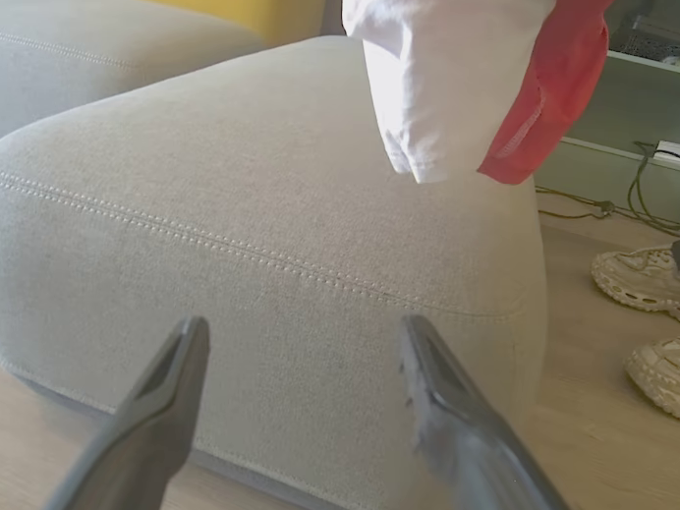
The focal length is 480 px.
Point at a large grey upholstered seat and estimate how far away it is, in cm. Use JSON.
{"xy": [205, 198], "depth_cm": 39.8}
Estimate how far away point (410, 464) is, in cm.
39.5
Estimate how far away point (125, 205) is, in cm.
39.9
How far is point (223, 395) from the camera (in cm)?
42.3
